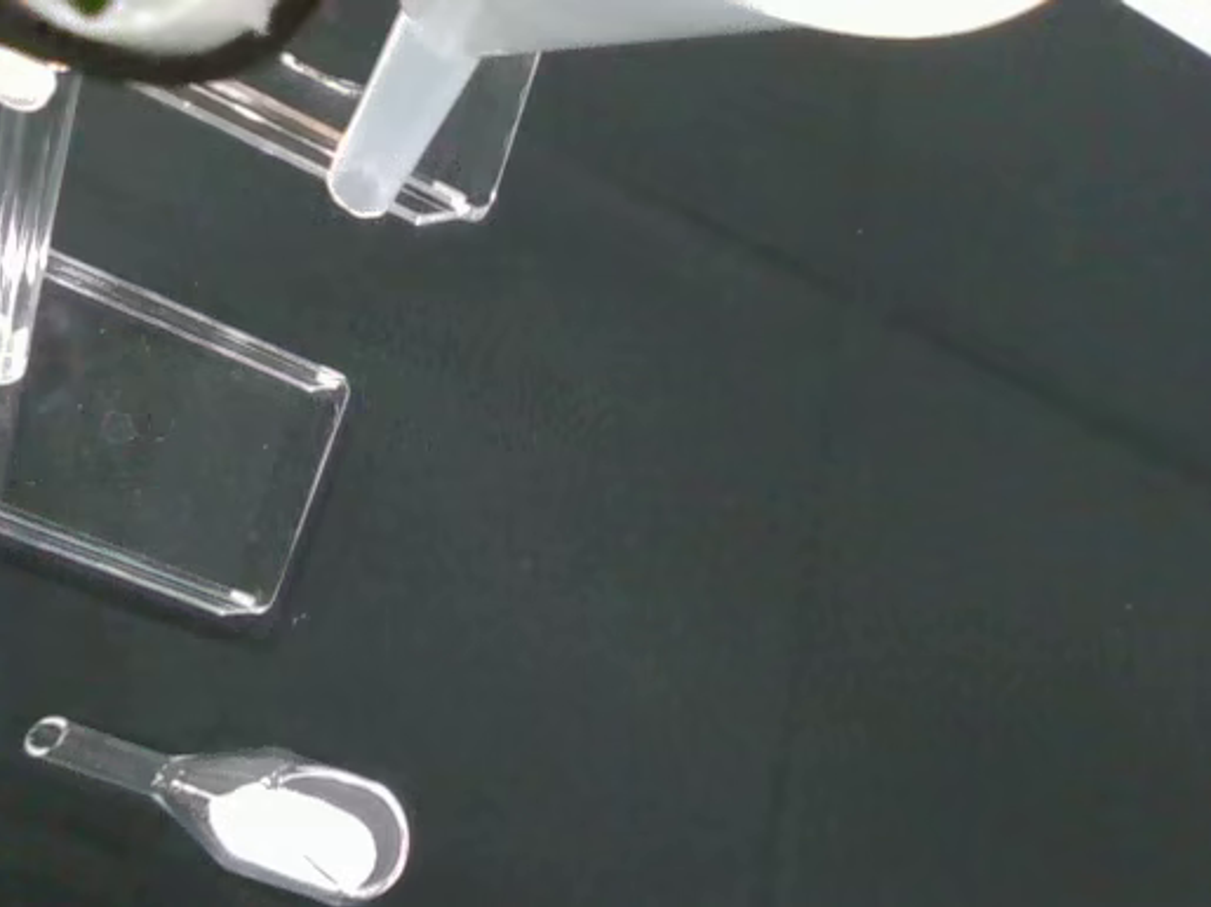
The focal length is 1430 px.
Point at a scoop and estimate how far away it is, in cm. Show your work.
Pixel: (248, 814)
Opposite edges: (26, 734), (407, 861)
Size in pixels = √((407 − 26)² + (861 − 734)²) = 402 px
Real size ≈ 11.0 cm
Depth = focal length × real size ÷ size in pixels = 1430 × 11.0 ÷ 402 = 39.1 cm
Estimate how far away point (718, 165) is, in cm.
63.5
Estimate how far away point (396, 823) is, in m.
0.417
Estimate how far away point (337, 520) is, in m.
0.471
